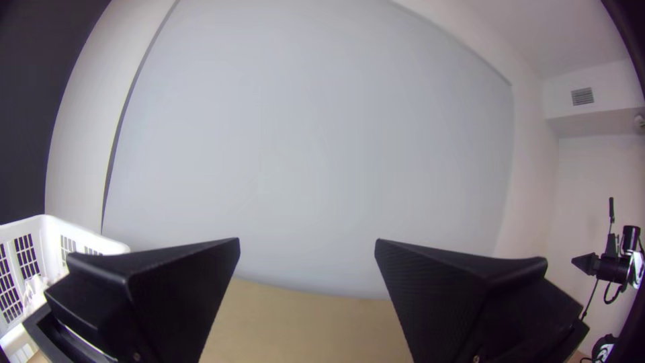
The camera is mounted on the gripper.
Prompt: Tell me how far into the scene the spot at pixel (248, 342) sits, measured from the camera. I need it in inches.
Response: Somewhere near 12.4 inches.

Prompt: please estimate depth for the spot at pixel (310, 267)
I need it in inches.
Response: About 30.6 inches.

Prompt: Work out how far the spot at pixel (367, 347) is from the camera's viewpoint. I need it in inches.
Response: Approximately 14.5 inches.

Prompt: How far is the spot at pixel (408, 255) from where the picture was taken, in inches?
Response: That's 3.2 inches.

